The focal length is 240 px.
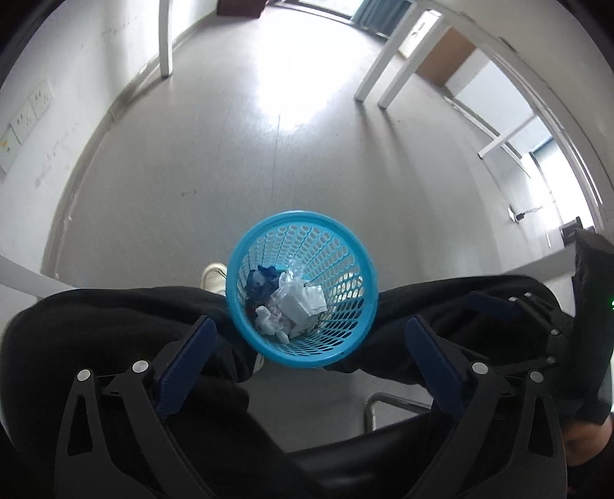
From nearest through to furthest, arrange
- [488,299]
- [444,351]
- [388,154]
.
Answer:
[444,351] → [488,299] → [388,154]

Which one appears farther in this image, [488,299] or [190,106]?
[190,106]

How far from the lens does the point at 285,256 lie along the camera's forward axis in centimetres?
55.6

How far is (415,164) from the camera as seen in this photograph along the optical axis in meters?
0.991

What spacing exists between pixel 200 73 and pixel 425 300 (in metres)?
1.274

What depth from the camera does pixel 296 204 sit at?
28.21 inches

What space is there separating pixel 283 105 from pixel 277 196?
18.93 inches

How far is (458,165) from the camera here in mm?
1172

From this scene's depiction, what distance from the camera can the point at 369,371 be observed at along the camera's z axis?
393mm

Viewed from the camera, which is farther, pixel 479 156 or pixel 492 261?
pixel 479 156

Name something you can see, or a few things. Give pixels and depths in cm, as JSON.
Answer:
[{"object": "dark blue wrapper", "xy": [261, 282], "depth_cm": 48.2}, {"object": "white shoe", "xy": [213, 276], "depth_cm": 52.0}, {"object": "blue perforated plastic bin", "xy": [347, 253], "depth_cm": 46.0}]

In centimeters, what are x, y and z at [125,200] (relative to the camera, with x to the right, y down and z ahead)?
(-56.4, -16.5, 54.3)

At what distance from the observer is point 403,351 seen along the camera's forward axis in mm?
309

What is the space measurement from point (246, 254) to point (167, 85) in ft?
3.296

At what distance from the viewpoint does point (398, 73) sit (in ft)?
2.841

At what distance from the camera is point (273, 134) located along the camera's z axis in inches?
30.84

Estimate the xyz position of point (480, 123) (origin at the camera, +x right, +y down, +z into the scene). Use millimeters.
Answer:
(1848, -1415, 1759)

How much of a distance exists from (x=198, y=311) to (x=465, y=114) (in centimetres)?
268.7
